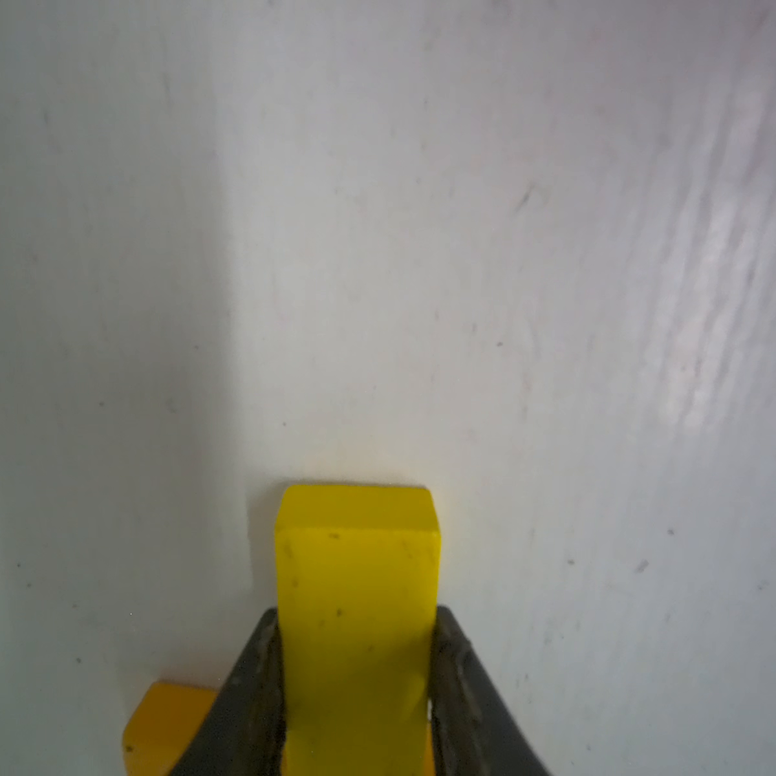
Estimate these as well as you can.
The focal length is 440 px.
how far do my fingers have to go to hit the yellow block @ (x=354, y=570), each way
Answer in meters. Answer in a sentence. Relative to the jaws and in their own frame, the yellow block @ (x=354, y=570) is 0.001 m to the left, 0.024 m up and 0.006 m back.
